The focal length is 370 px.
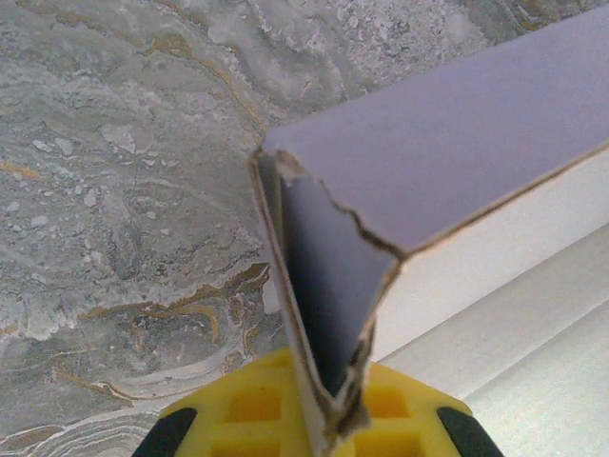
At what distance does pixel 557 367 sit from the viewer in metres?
0.17

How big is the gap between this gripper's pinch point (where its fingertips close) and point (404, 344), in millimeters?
75

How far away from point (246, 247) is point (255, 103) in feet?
0.17

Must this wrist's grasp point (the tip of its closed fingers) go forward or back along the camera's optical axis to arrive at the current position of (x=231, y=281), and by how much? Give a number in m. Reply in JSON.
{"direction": "forward", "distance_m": 0.041}

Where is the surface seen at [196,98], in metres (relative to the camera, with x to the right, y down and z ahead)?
(-0.037, -0.043, 0.123)

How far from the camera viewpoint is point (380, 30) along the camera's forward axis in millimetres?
142

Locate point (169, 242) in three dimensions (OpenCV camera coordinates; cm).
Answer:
(-4.7, 0.4, 12.5)

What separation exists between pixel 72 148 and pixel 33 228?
0.03 meters

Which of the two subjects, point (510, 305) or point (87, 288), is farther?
point (510, 305)

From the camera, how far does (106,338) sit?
0.399ft

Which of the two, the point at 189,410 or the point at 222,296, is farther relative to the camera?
the point at 222,296

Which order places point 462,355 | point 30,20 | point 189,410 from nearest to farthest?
point 189,410
point 30,20
point 462,355

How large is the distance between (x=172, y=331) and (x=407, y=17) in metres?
0.15

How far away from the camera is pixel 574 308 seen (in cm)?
17.2

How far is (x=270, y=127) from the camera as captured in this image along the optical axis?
0.13 metres

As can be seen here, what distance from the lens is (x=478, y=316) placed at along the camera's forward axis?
16.3 cm

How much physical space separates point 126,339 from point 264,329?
0.154 feet

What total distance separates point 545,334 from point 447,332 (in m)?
0.05

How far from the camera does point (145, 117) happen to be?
0.389 feet

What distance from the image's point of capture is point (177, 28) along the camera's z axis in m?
0.12

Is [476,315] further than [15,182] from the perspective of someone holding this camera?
Yes

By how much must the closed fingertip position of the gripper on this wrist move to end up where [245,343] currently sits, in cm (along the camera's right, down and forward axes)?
(-2.5, 0.7, 4.5)

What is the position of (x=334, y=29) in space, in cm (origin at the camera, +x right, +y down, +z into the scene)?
(0.9, -7.3, 13.6)

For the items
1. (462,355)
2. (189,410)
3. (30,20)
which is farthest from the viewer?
(462,355)

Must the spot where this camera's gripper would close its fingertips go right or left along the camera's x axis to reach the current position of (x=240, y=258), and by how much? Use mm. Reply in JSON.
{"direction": "left", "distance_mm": 26}

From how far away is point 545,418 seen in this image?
0.541 ft

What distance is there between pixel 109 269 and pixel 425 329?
0.402 ft
